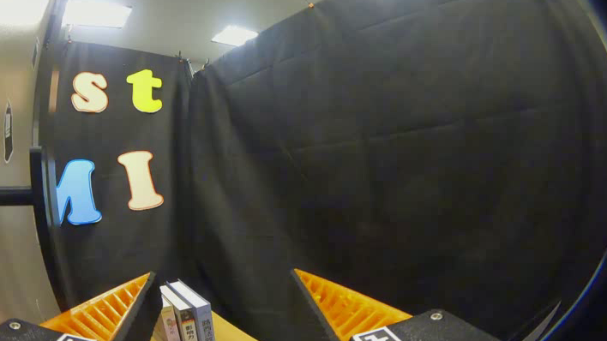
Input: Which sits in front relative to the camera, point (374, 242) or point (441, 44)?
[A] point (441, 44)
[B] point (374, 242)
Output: A
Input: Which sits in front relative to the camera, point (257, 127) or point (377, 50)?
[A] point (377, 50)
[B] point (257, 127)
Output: A
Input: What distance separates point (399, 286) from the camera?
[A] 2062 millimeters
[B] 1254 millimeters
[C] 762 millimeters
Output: C
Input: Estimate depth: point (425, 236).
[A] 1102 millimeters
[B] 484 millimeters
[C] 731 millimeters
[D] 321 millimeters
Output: C
